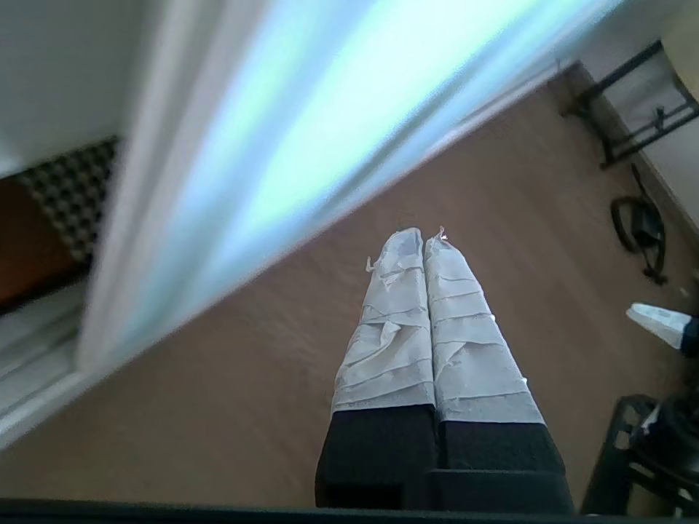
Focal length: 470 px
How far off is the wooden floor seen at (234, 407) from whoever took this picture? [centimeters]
86.6 centimeters
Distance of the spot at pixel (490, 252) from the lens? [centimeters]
144.4 centimeters
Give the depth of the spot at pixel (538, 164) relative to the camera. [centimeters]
180.8 centimeters
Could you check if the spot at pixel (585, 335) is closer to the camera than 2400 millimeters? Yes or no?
Yes
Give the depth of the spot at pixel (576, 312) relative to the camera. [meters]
1.557 meters
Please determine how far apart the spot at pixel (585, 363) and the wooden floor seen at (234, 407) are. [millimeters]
1139 millimeters
